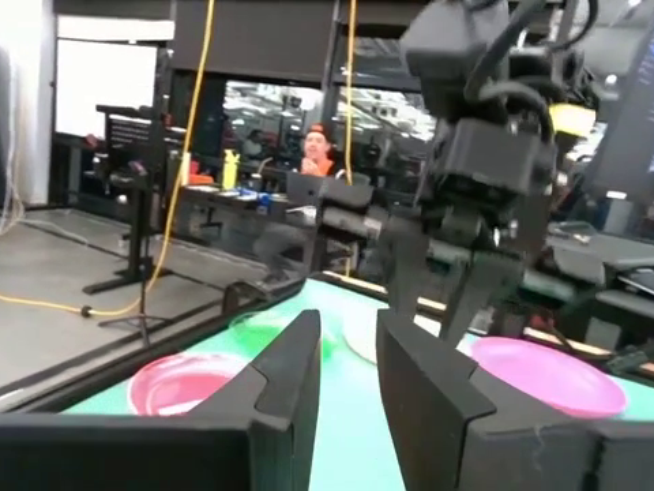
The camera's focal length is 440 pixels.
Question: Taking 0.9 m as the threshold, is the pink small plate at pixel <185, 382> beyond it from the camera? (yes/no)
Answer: no

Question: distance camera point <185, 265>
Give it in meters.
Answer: 3.60 m

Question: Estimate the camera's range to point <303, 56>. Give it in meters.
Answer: 3.52 m

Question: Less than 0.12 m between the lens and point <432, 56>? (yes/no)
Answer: no

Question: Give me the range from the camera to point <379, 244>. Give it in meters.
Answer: 0.29 m

